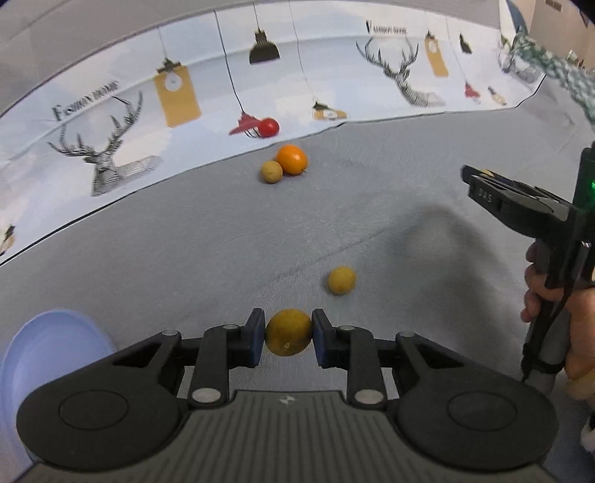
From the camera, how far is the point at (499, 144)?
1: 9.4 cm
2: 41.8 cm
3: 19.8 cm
2: 41.8 cm
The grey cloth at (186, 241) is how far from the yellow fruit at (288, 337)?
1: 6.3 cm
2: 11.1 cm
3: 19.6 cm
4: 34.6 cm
3: 19.6 cm
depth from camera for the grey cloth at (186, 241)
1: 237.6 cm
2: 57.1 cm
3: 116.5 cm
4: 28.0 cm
4: 28.0 cm
